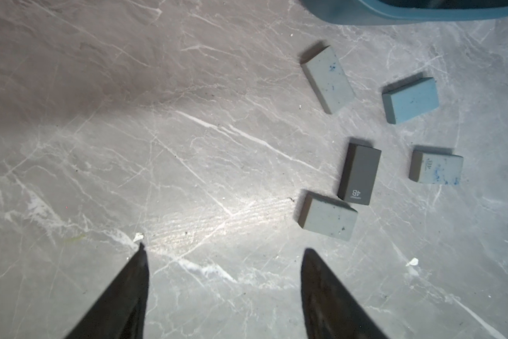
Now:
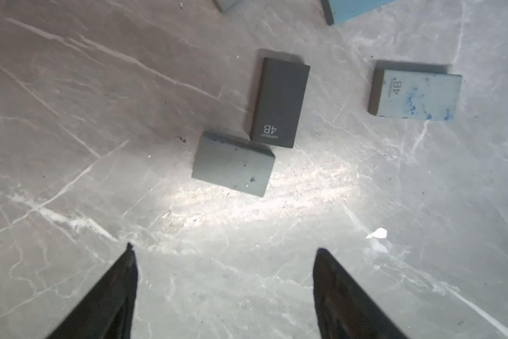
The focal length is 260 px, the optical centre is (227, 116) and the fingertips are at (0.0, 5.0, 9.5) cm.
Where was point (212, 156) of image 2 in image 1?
[318, 212]
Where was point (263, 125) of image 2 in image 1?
[352, 190]
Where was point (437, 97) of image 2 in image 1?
[451, 170]
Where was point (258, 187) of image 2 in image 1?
[346, 234]
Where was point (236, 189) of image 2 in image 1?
[331, 236]
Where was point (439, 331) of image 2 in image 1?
[448, 331]
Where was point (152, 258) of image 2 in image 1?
[261, 294]
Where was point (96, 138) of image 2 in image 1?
[231, 200]
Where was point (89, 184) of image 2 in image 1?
[221, 237]
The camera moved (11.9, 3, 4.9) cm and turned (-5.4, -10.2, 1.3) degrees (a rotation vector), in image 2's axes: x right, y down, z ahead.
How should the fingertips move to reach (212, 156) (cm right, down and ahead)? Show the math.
Match in image 1: (318, 212)
Lens distortion: small
Corrected for the turn = (318, 212) rotated by (5.4, 10.2, -1.3) degrees = (372, 189)
Disparity in x = 372 - 212 = 160 px
Pixels from centre = 372 - 227 = 145 px
Depth = (focal length * move right - pixels from centre * move ahead) / disparity = (260 * 11.9 - 145 * 4.9) / 160 = (3094 - 710.5) / 160 = 2383.5 / 160 = 14.9 cm
Right of the camera: about -0.8 cm
Down from the camera: about 2.1 cm
From the fingertips = (right, down, depth) - fingertips = (-0.8, 2.1, 14.9) - (0.0, 5.0, 9.5) = (-0.8, -2.9, 5.4) cm
Would the fingertips close on that exact spot? no
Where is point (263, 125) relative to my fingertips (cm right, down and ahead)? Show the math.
Match in image 1: (352, 190)
Lens distortion: small
Corrected for the turn = (352, 190) rotated by (5.4, 10.2, -1.3) degrees = (413, 167)
Disparity in x = 413 - 263 = 150 px
Pixels from centre = 413 - 227 = 186 px
Depth = (focal length * move right - pixels from centre * move ahead) / disparity = (260 * 11.9 - 186 * 4.9) / 150 = (3094 - 911.4) / 150 = 2182.6 / 150 = 14.6 cm
Right of the camera = (x - centre x) * depth / focal length = (263 - 227) * 14.6 / 260 = 2.0 cm
Down from the camera = (y - centre y) * depth / focal length = (125 - 116) * 14.6 / 260 = 0.5 cm
From the fingertips = (right, down, depth) - fingertips = (2.0, 0.5, 14.6) - (0.0, 5.0, 9.5) = (2.0, -4.5, 5.1) cm
Would the fingertips close on that exact spot? no
